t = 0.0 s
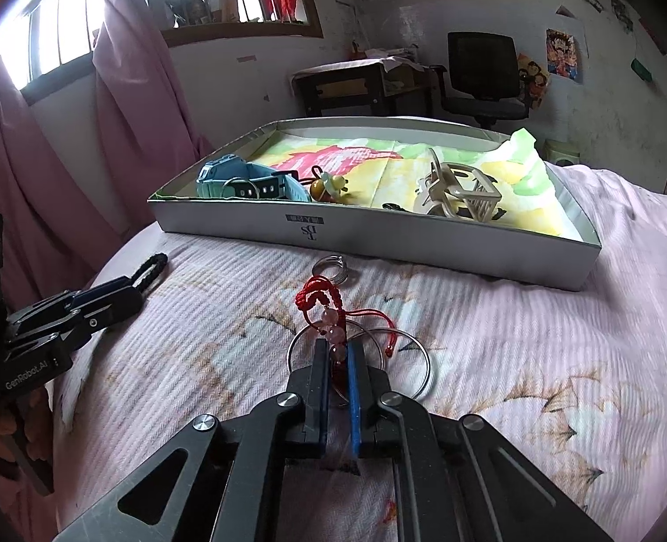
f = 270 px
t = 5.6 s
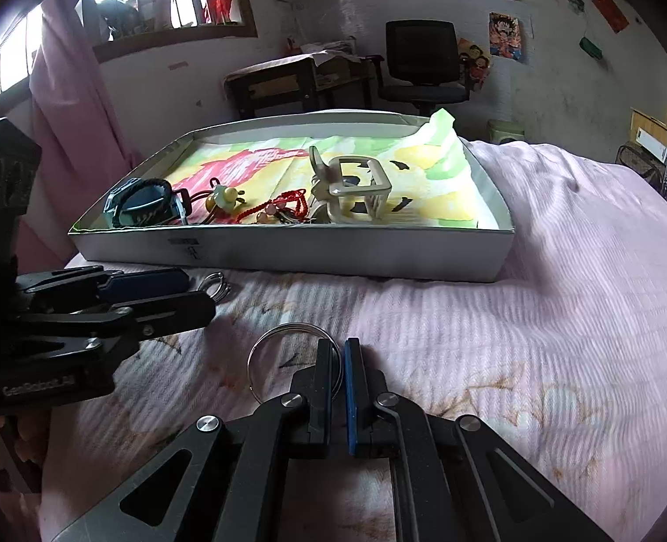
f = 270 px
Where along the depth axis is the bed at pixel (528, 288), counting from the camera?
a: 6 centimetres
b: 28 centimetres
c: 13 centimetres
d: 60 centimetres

c

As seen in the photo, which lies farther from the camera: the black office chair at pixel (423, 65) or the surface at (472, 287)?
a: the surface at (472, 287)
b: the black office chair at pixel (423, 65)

b

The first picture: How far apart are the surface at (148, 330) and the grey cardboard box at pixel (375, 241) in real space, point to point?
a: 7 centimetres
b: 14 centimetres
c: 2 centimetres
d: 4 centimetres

b

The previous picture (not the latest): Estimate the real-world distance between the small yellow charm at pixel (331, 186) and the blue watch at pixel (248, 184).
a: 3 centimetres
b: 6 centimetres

b

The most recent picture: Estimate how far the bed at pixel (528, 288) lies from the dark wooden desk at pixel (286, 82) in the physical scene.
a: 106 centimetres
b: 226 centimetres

a

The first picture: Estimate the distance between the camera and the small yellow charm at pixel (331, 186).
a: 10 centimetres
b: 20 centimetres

b

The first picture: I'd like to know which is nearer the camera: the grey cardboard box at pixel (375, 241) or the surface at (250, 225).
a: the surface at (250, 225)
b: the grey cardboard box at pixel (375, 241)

b

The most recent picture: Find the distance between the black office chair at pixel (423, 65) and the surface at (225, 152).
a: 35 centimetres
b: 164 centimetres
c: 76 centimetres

b

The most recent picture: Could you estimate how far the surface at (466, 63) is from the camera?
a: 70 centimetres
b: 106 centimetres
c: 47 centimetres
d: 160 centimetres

b

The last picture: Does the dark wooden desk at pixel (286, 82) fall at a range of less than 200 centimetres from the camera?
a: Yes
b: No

a

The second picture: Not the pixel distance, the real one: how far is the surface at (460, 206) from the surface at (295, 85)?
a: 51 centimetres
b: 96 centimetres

b

